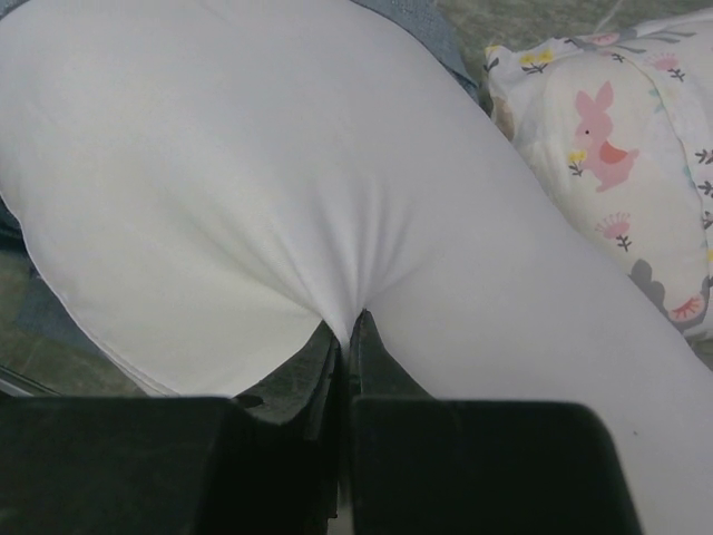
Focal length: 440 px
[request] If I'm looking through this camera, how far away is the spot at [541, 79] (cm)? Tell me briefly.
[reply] The range from the camera to the spot at [541, 79] is 35.5 cm.
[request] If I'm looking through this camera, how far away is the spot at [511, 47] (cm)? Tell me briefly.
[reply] The range from the camera to the spot at [511, 47] is 43.1 cm.
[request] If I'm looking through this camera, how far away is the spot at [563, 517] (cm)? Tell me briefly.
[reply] The range from the camera to the spot at [563, 517] is 2.9 cm.
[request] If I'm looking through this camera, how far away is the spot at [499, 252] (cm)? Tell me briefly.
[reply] The range from the camera to the spot at [499, 252] is 19.2 cm.
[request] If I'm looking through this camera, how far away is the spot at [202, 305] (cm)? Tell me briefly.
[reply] The range from the camera to the spot at [202, 305] is 16.9 cm.
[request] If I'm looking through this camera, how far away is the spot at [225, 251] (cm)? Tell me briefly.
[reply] The range from the camera to the spot at [225, 251] is 16.7 cm.
